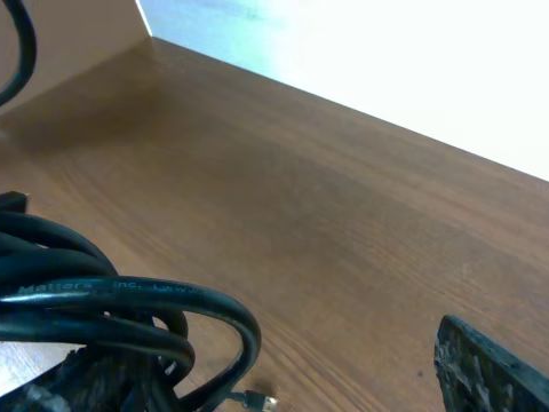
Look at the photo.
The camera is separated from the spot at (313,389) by 371 mm.
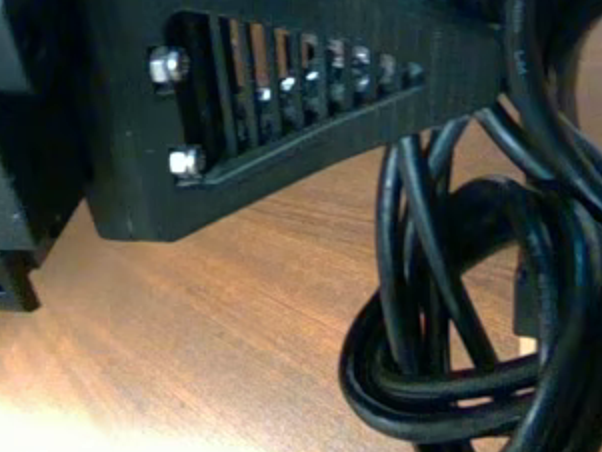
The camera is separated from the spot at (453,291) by 151 mm.
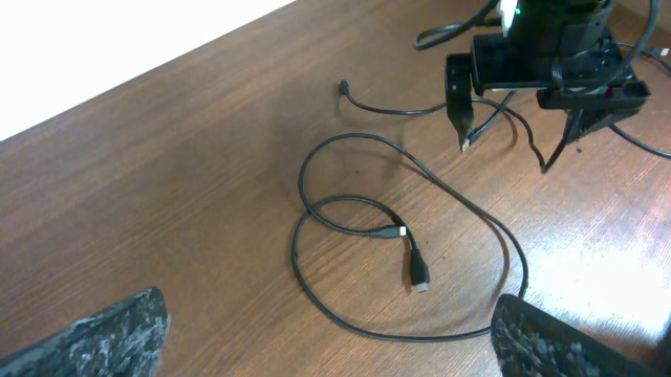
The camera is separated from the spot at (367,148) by 486 mm.
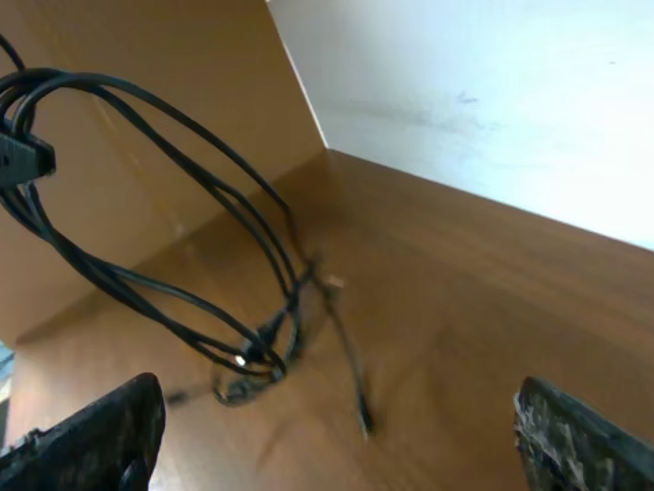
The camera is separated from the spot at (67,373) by 754 mm.
